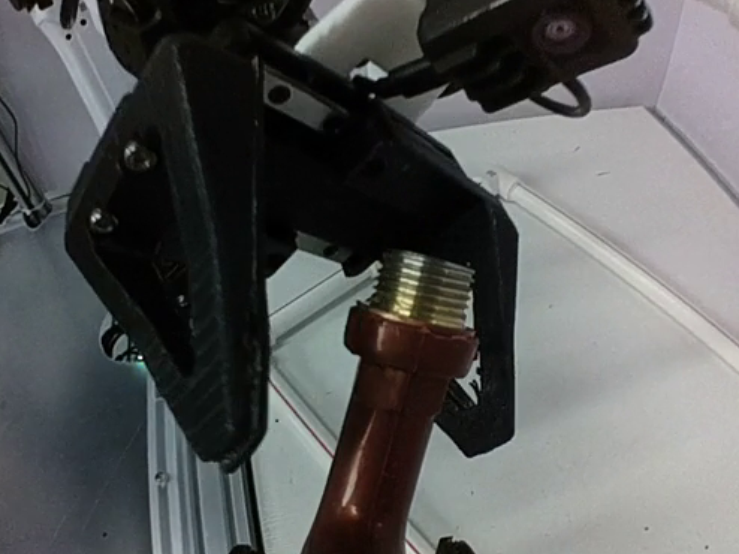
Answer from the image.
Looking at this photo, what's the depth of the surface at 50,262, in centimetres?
About 62.3 cm
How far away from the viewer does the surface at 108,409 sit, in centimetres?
About 47.1 cm
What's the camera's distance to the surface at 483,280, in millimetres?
About 161 mm
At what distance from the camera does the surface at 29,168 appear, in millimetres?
About 640 mm
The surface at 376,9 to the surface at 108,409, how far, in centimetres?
About 48.1 cm
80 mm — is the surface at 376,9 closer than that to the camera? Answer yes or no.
No
